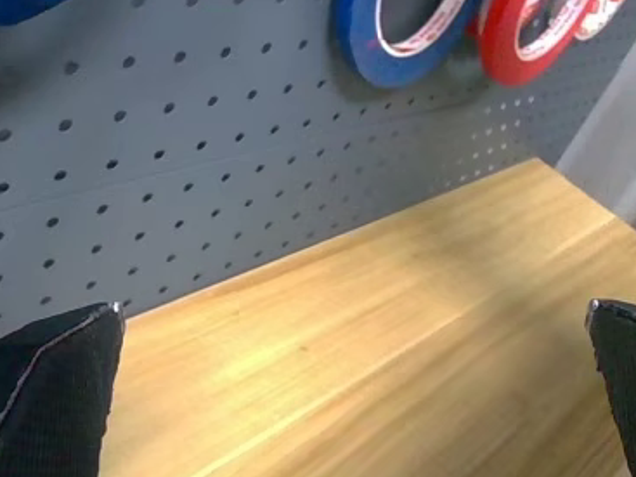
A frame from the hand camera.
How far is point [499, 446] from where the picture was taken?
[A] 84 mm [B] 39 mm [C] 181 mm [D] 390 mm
[D]
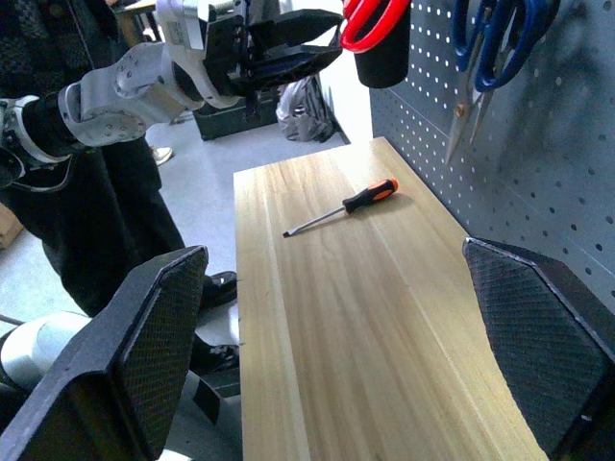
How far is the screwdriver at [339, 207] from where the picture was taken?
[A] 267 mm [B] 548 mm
[B]
